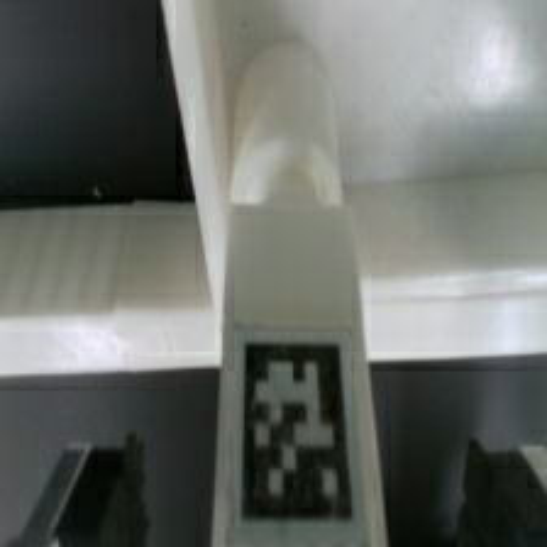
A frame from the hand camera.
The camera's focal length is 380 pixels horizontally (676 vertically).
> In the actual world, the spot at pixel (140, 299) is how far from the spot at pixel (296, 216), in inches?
My estimate is 3.0 inches.
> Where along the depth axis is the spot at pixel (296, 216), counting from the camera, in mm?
Close to 83 millimeters.
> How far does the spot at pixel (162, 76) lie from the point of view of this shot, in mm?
About 127 millimeters.
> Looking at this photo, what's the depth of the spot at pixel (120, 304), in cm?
Roughly 13.6 centimeters.
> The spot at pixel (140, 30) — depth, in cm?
Approximately 11.9 centimeters.
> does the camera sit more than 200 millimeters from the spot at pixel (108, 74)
No
